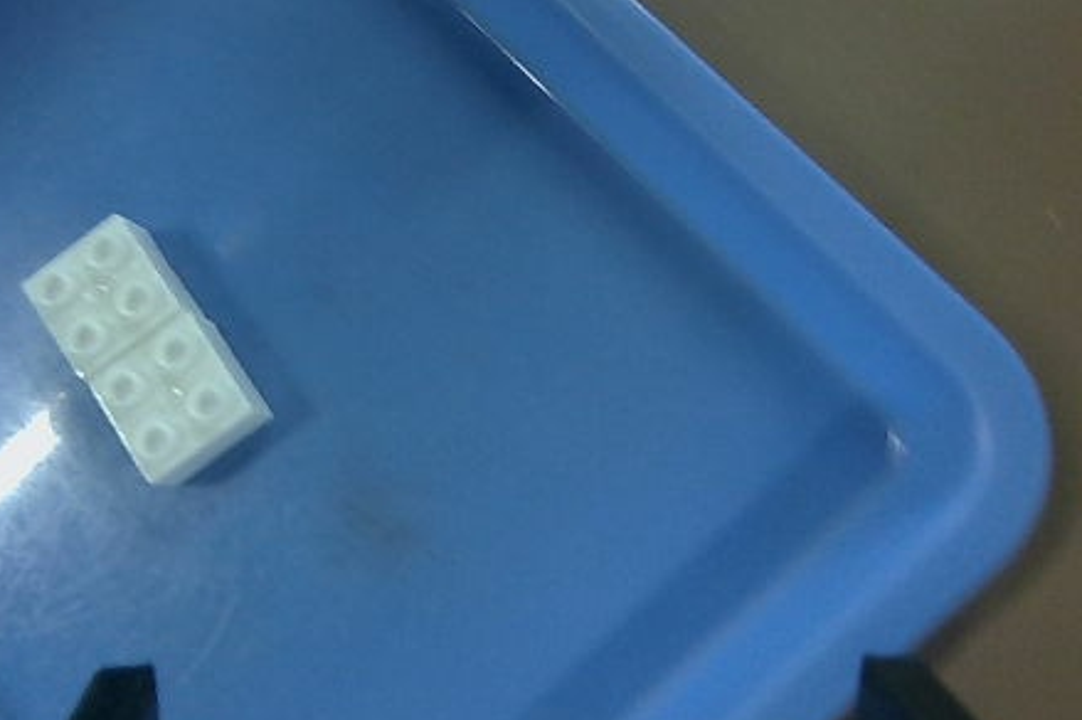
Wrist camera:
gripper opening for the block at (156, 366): 36 mm
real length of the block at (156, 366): 70 mm
